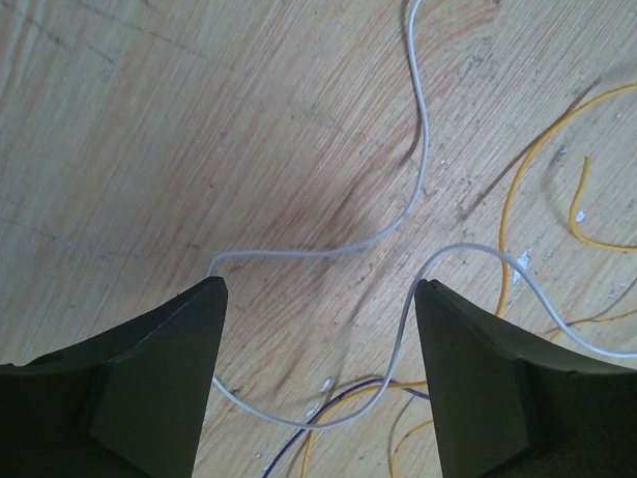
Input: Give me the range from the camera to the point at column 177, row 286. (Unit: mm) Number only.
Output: 156
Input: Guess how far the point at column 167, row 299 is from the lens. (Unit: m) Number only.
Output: 0.157
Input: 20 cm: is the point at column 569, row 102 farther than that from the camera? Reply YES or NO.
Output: NO
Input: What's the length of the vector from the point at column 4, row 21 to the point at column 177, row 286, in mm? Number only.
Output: 97
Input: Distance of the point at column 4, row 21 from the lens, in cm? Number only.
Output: 11.6
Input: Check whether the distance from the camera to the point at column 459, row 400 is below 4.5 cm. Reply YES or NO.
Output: NO
